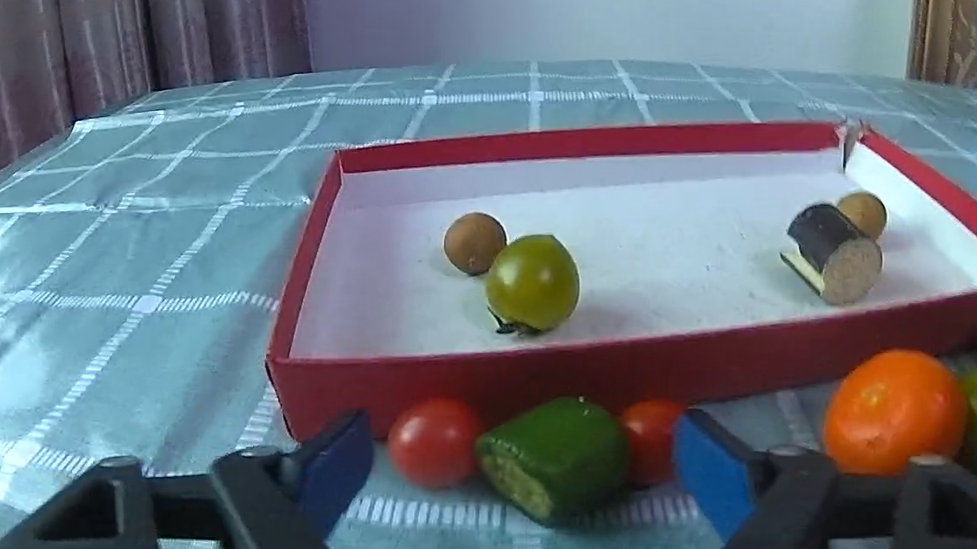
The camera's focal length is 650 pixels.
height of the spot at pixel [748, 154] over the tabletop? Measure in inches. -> 0.7
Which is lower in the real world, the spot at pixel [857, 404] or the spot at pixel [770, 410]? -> spot at pixel [770, 410]
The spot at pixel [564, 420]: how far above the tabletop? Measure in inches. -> 1.0
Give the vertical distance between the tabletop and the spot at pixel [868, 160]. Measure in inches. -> 0.8
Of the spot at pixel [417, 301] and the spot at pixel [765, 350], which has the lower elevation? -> spot at pixel [417, 301]
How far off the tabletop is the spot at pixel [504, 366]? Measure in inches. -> 1.1
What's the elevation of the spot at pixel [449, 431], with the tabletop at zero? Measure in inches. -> 0.8
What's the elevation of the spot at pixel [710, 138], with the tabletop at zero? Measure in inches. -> 1.0
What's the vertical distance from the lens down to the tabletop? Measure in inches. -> 5.6
